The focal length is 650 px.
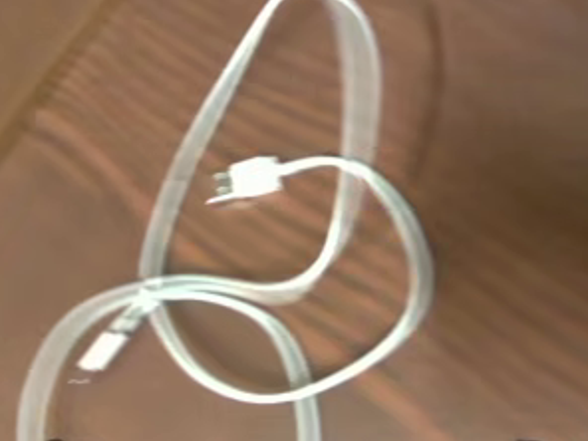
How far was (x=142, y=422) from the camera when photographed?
0.248 metres

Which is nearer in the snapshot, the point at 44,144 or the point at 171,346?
the point at 171,346

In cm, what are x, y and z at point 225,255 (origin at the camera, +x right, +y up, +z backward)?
(-2.8, -1.4, -26.0)

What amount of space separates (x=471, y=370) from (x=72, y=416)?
0.518 feet

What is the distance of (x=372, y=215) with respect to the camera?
9.72 inches

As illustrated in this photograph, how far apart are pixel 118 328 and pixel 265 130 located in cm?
10.2

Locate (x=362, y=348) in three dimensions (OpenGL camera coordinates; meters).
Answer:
(0.025, -0.047, -0.232)

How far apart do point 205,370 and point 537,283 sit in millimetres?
126

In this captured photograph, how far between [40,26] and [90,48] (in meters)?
0.025

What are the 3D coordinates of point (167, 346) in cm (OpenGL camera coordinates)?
(-5.0, -5.0, -25.4)

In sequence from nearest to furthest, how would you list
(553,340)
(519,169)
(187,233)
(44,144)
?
(553,340) → (519,169) → (187,233) → (44,144)

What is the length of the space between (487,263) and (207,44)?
15.7 cm

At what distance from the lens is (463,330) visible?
224 mm

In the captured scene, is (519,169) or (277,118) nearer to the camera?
(519,169)

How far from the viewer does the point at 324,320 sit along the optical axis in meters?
0.240

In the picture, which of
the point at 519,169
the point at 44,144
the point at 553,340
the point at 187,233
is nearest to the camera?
the point at 553,340

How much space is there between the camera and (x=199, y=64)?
29.2 centimetres

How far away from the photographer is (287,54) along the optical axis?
280mm

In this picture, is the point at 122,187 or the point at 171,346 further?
the point at 122,187

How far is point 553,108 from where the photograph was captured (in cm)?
23.9

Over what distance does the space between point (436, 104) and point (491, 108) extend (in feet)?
0.069

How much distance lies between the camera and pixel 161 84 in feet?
0.967

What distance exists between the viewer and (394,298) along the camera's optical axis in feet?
0.770
